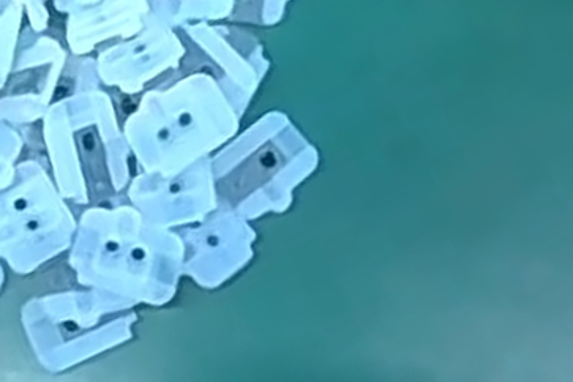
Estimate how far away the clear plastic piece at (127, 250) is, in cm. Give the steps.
Edge pixels: (75, 234), (181, 272)
Physical size ~ 2.2 cm
Apparent size = sqrt((181 - 75)**2 + (272 - 234)**2) = 113 px
Focal length ~ 1250 px
Distance = focal length * physical size / apparent size = 1250 * 2.2 / 113 = 24.3 cm
